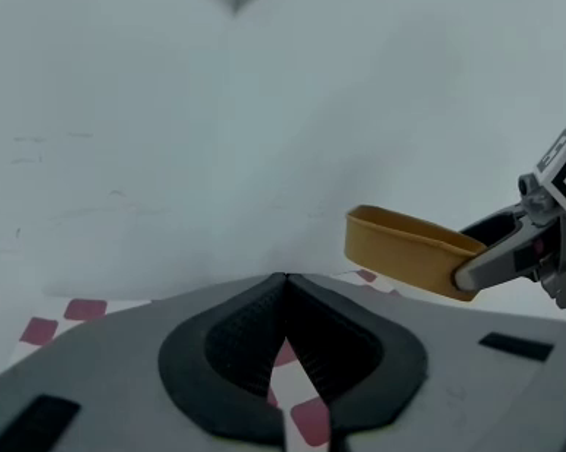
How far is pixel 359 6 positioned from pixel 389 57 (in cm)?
20.3

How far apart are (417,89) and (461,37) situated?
0.743ft

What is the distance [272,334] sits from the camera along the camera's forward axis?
4.23 inches

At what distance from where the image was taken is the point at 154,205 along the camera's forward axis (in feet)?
1.919

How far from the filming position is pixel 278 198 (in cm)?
73.5

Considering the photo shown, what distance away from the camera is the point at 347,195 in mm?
652

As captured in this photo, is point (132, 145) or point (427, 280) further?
point (132, 145)

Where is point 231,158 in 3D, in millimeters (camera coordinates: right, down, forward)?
(-185, -235, 752)

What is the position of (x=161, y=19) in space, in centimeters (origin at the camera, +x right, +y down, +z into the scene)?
(-32.9, -51.3, 36.7)

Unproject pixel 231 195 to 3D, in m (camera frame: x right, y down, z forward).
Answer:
(-0.188, -0.108, 0.797)

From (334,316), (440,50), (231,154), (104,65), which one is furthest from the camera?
(231,154)

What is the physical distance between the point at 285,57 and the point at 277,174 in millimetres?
394

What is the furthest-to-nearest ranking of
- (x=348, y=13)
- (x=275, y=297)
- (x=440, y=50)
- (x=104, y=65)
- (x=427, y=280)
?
(x=348, y=13) → (x=440, y=50) → (x=104, y=65) → (x=427, y=280) → (x=275, y=297)

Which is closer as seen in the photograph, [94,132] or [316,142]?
[94,132]

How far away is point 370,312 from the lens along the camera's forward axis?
0.081 metres

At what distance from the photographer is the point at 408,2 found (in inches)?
15.07

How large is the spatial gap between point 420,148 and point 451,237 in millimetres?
408

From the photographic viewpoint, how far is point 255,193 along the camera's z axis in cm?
76.0

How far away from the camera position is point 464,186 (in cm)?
52.4

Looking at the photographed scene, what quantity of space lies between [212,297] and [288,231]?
0.669 m

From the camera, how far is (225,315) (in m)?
0.080

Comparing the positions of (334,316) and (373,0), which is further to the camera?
(373,0)

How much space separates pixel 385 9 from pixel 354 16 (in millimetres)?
100
